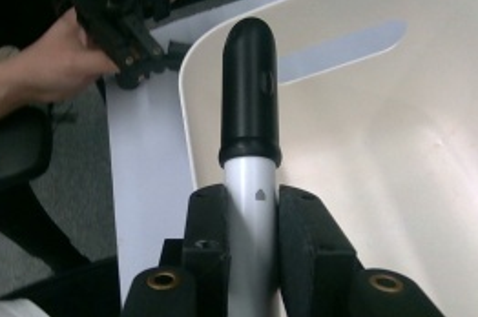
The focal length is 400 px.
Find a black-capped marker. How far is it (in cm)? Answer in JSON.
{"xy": [249, 113], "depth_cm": 10.2}
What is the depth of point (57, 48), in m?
0.34
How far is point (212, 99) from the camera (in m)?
0.23
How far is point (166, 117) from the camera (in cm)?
37.9
